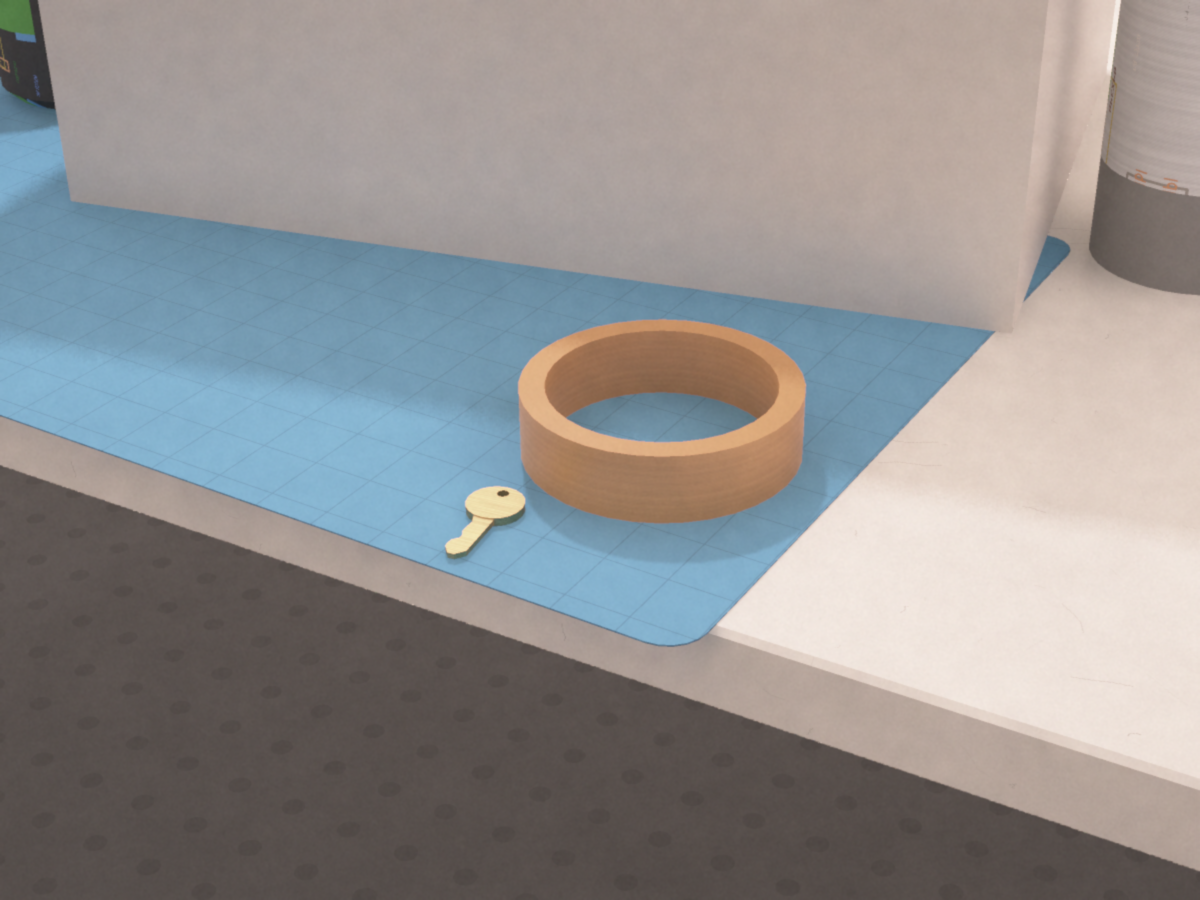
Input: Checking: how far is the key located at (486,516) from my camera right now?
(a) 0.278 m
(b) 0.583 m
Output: (b) 0.583 m
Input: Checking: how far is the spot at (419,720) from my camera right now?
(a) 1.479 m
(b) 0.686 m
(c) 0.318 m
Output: (a) 1.479 m
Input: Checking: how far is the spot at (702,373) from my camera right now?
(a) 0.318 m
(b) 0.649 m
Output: (b) 0.649 m
